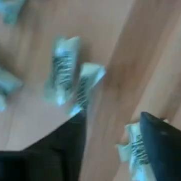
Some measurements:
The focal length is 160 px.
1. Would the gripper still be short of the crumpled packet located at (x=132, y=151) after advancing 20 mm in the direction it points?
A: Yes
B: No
A: Yes
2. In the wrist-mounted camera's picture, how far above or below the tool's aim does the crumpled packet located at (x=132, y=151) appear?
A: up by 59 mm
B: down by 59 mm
B: down by 59 mm
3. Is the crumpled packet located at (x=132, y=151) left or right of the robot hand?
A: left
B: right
B: right
